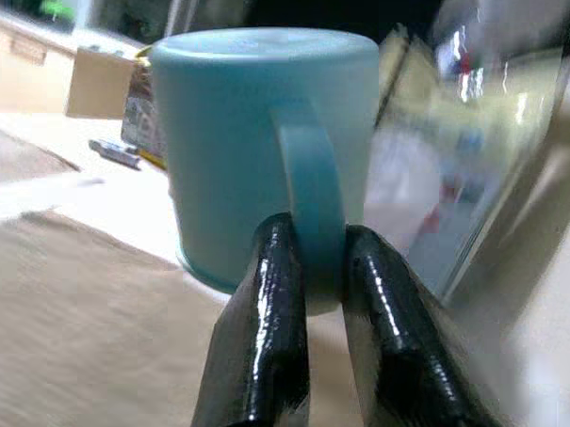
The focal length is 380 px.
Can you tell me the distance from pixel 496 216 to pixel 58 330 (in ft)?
1.046

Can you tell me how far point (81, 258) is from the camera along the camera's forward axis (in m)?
0.240

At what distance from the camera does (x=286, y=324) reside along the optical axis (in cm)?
6.0

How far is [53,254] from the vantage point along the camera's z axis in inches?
9.13

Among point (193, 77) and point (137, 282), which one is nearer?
point (193, 77)

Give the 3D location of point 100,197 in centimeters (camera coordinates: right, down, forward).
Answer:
(-16.2, -1.4, 33.4)

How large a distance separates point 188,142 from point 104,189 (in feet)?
0.903

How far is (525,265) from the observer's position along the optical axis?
322 mm

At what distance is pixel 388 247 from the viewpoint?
79mm

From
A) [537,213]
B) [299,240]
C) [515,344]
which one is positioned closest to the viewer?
[299,240]

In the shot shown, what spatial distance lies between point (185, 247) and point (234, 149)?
5.5cm

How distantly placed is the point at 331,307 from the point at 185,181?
0.067 metres

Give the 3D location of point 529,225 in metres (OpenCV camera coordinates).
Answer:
(0.223, 0.011, 0.346)

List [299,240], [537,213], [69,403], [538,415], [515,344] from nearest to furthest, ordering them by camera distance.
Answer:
1. [299,240]
2. [69,403]
3. [538,415]
4. [515,344]
5. [537,213]

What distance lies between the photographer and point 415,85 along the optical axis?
34.6 cm

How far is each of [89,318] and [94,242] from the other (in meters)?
0.083

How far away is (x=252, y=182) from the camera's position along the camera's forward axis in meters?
0.110

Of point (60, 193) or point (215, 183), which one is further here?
point (60, 193)

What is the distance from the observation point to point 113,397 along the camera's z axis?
15.9 cm

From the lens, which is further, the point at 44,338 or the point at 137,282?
the point at 137,282

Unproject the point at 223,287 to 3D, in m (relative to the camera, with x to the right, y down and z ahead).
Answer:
(-0.022, 0.026, 0.138)

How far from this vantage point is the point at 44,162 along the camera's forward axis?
35.4 cm

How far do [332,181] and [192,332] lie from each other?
0.162 meters
